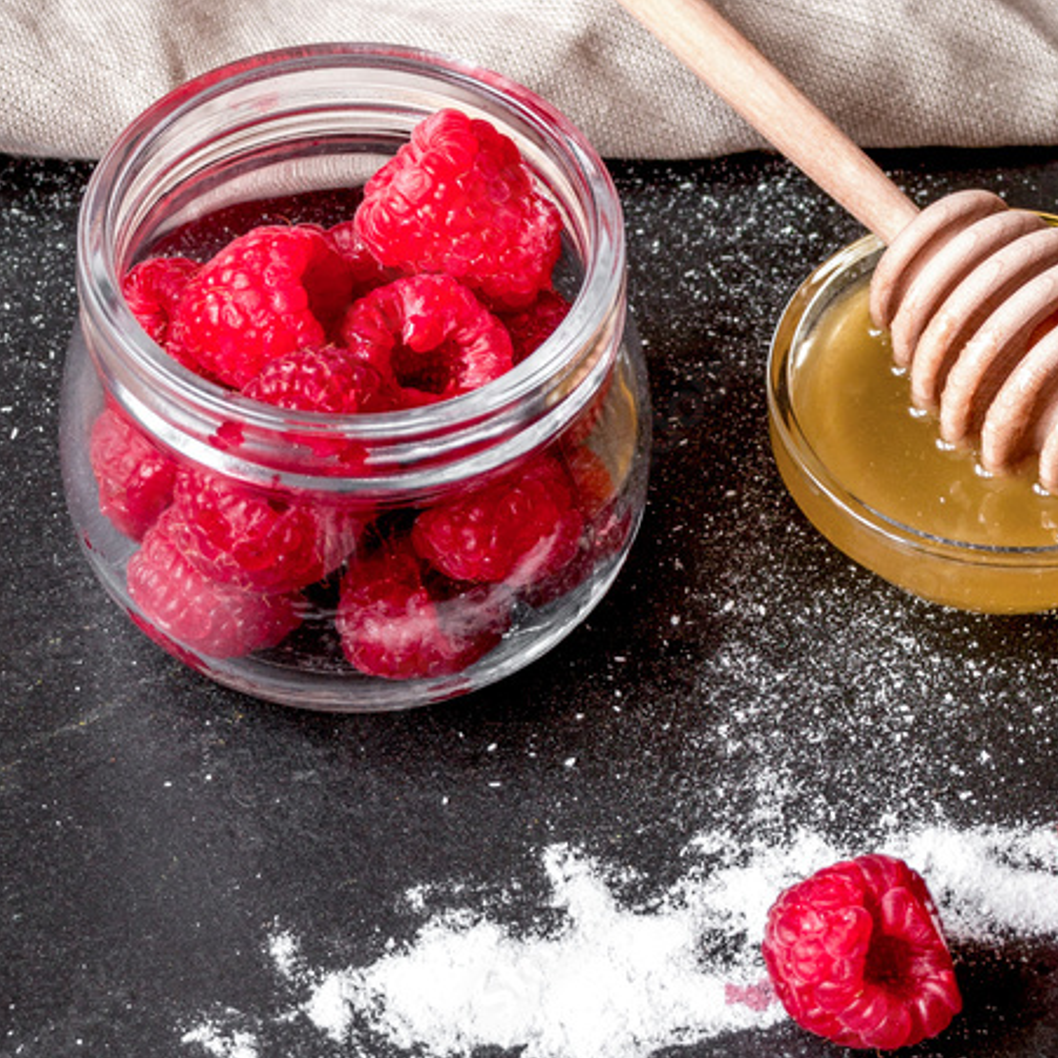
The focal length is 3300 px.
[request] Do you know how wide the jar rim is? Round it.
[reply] Something like 6 centimeters.
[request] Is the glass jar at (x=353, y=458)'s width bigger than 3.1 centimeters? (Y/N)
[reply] Y.
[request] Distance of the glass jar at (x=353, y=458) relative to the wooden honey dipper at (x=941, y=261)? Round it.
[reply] Around 8 centimeters, point to point.
